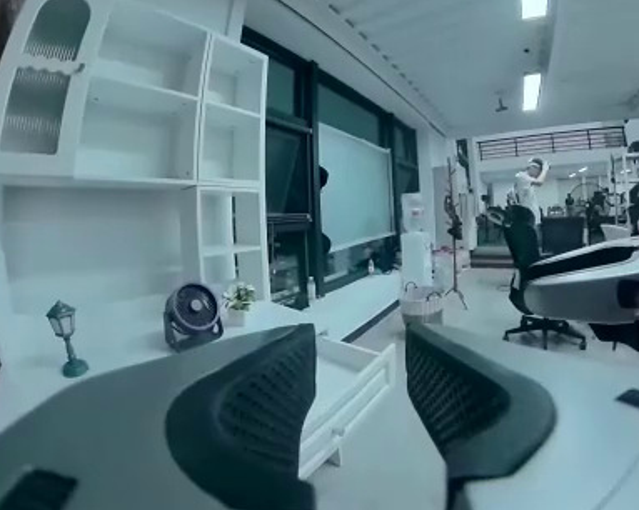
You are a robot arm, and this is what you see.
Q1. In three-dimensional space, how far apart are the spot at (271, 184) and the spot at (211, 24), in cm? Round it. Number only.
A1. 121

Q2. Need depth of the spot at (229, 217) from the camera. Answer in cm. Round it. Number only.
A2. 130

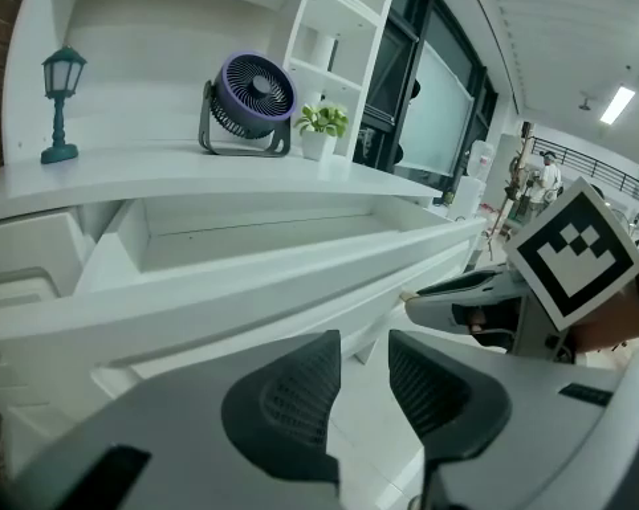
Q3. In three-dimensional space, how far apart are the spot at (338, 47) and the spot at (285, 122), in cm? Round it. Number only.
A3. 58

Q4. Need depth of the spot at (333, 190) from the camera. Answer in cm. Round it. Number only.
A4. 26

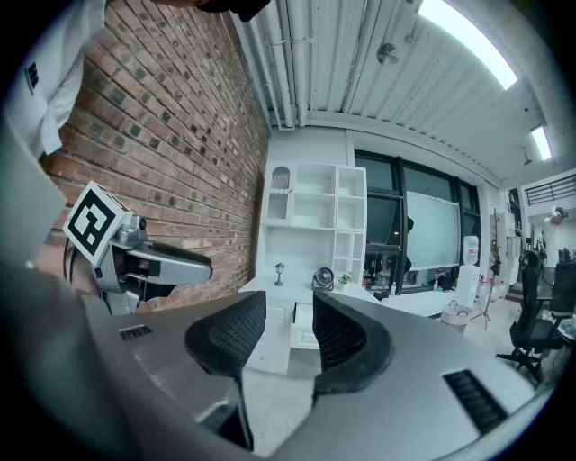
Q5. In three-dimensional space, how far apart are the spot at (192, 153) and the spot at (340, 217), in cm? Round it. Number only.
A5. 142

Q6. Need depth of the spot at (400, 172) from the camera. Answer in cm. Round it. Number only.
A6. 179

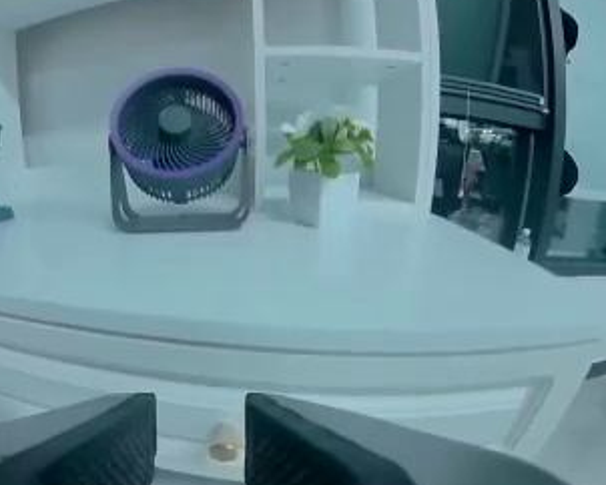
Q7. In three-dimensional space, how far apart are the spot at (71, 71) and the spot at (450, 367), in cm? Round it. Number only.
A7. 102

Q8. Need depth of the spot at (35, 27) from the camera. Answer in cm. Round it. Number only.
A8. 54

